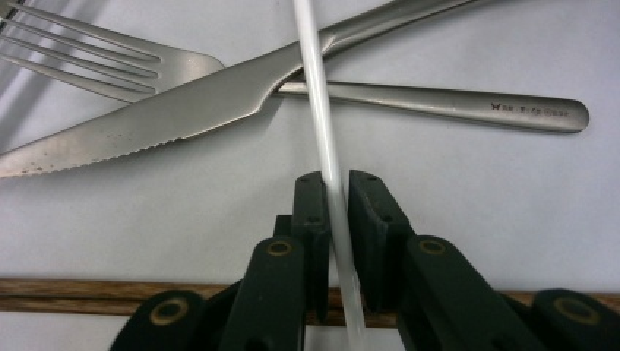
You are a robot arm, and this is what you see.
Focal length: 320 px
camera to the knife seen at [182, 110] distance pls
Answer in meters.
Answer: Roughly 0.105 m.
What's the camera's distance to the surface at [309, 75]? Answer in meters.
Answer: I'd estimate 0.105 m.
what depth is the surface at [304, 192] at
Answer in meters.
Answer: Close to 0.084 m.
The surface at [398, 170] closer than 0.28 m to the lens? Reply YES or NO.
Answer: YES.
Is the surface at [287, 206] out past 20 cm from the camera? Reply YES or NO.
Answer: NO.
